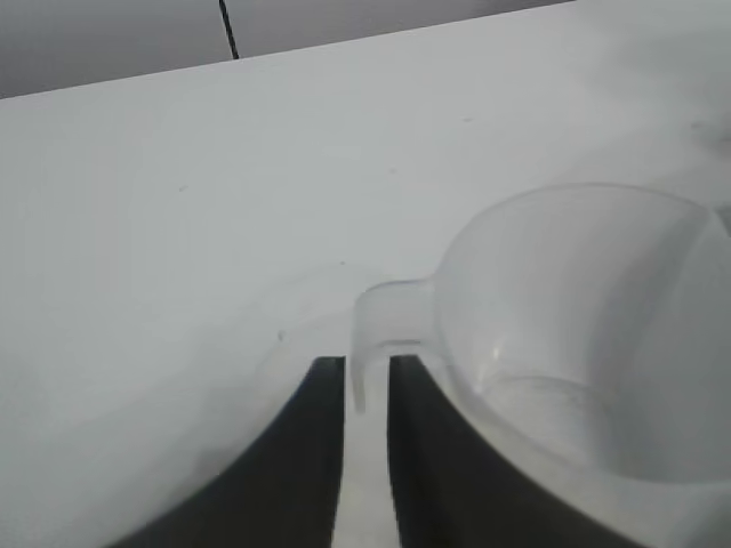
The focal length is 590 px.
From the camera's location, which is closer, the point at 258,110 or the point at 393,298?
the point at 393,298

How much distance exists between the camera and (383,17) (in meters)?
0.443

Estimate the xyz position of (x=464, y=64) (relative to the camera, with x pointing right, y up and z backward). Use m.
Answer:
(0.052, 0.116, -0.347)

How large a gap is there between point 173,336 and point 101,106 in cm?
19.2

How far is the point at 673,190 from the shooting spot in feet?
0.843

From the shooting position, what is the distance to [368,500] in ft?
0.578

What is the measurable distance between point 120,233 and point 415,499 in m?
0.229

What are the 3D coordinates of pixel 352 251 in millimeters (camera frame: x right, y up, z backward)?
(-9, 5, -250)

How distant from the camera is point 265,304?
234 millimetres

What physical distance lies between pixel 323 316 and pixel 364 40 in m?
0.220

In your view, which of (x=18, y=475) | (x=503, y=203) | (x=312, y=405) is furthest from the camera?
(x=503, y=203)

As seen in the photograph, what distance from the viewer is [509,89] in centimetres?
32.5

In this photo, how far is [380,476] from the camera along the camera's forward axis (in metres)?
0.182

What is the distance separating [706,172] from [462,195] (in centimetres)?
10.7

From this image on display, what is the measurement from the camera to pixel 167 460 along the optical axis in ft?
0.619

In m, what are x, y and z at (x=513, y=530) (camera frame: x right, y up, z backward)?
(0.015, -0.029, -0.064)

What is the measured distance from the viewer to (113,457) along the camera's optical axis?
0.191 m

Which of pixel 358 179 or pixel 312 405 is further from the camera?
pixel 358 179

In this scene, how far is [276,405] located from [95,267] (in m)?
0.114

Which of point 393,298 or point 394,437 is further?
point 393,298

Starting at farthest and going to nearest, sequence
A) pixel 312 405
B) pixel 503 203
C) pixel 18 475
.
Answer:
pixel 503 203 > pixel 18 475 > pixel 312 405

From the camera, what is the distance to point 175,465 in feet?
0.615

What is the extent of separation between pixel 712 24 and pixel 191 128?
0.305 meters
